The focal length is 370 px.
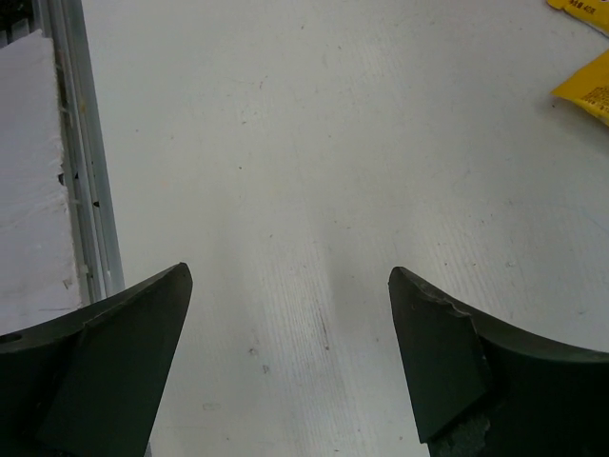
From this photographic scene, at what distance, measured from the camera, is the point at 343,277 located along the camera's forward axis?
262 mm

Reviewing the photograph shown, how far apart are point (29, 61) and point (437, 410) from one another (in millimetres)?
470

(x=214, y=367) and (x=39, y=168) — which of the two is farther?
(x=39, y=168)

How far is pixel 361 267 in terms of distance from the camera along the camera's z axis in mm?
260

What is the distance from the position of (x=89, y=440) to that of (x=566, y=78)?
0.310 m

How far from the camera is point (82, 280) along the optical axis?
12.47 inches

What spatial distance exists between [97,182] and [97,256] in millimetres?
67

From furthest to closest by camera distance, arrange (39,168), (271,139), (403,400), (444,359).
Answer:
(39,168)
(271,139)
(403,400)
(444,359)

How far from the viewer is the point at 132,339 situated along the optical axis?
0.101 m

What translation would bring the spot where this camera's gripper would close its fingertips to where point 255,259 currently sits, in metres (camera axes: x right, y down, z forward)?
(-0.031, 0.002, 0.131)

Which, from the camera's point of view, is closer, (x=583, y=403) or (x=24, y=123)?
(x=583, y=403)

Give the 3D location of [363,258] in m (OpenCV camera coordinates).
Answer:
(0.041, 0.017, 0.261)

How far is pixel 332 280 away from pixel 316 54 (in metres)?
0.176

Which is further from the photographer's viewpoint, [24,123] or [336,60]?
[24,123]

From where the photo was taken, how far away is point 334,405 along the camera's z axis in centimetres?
25.2

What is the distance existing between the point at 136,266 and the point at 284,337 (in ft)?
0.455

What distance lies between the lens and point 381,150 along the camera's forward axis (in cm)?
26.8

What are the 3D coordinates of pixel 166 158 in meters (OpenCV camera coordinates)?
(-0.116, -0.064, 0.313)

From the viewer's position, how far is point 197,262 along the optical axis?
29.3 centimetres

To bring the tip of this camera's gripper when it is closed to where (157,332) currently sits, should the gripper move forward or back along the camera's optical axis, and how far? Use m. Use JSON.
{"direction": "back", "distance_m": 0.031}

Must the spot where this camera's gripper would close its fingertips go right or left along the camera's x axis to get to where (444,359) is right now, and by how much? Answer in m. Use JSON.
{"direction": "right", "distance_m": 0.042}

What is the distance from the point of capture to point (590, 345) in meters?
0.219

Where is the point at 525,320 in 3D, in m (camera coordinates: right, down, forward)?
(0.137, 0.054, 0.230)

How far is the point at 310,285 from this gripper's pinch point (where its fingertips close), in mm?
120

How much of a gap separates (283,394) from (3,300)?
10.82 inches

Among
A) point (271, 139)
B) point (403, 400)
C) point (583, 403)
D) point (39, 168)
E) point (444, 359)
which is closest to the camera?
point (583, 403)

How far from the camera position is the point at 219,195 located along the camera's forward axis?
296 mm
